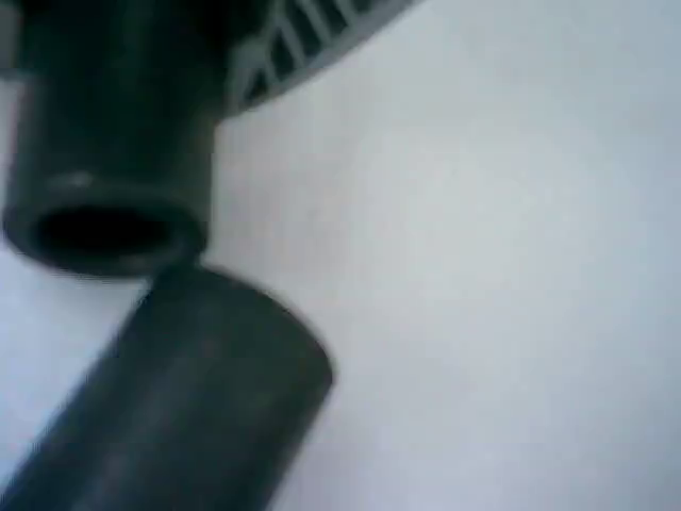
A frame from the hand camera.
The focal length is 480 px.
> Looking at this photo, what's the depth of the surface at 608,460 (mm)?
152 millimetres or so.
